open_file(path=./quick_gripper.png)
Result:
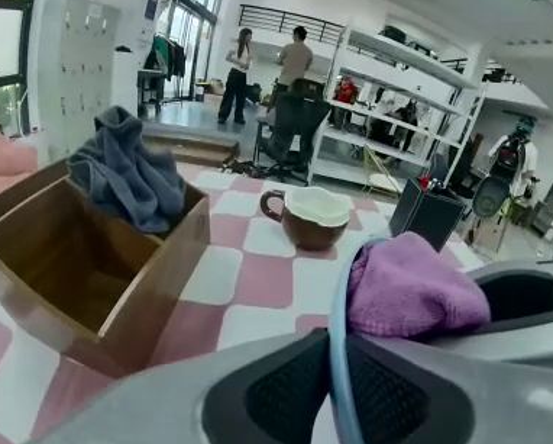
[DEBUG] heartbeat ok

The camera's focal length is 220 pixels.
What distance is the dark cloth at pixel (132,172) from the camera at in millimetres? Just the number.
188
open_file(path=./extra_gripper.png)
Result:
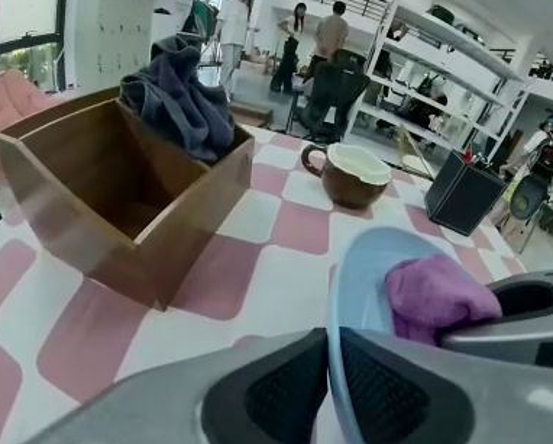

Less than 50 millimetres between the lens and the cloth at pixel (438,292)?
no
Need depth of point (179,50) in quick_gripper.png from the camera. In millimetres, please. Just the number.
3706
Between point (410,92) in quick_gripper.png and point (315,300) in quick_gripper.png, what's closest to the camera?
point (315,300) in quick_gripper.png
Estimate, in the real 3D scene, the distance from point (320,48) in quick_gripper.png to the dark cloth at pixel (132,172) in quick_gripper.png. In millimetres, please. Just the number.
5720
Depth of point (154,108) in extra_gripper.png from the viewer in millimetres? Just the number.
161
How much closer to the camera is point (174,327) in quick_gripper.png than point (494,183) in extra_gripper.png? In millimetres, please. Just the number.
31
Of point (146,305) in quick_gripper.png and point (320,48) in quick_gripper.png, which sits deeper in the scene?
point (320,48) in quick_gripper.png
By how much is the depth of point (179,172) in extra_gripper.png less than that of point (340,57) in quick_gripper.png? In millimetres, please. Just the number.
1741
